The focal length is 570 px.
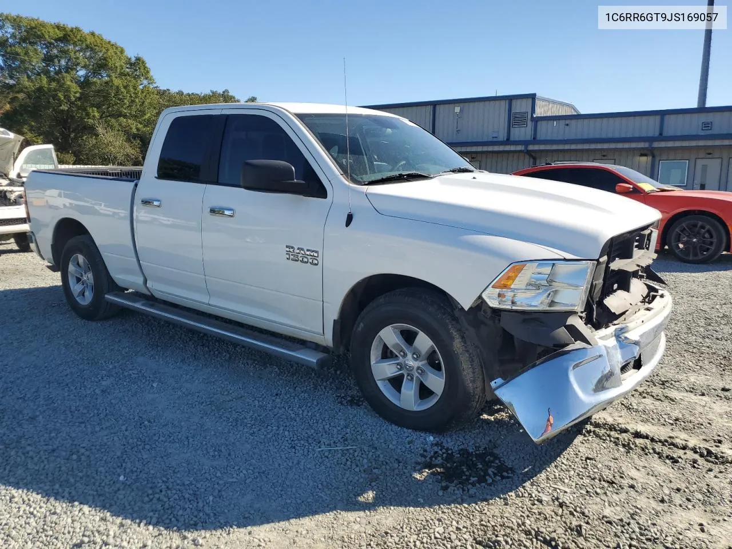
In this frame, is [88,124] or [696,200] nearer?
[696,200]

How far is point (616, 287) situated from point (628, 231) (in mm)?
468

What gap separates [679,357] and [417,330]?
113 inches

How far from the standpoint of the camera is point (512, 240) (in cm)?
306

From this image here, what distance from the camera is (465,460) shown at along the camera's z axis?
3.28m

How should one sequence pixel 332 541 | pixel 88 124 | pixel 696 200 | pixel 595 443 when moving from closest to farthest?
1. pixel 332 541
2. pixel 595 443
3. pixel 696 200
4. pixel 88 124

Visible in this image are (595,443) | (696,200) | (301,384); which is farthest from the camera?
(696,200)

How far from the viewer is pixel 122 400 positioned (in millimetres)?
4070

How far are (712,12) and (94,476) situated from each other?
3314 centimetres

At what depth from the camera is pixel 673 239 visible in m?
9.74

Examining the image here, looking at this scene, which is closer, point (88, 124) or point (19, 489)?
point (19, 489)

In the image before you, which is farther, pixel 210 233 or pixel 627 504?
pixel 210 233

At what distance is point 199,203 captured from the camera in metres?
4.49

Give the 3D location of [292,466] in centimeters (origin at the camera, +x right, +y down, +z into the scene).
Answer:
(-42, 109, 325)

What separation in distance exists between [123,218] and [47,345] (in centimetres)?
135

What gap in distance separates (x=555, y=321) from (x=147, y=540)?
2240mm

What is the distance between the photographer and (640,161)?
903 inches

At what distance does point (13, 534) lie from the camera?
2.67 metres

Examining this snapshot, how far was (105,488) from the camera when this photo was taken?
9.90 feet

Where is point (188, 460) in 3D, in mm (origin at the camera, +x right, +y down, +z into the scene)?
(-1019, 1068, 3287)

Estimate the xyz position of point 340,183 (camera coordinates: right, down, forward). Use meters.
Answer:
(-0.17, -0.60, 3.74)

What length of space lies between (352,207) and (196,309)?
75.5 inches

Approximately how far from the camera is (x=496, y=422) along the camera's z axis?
375cm
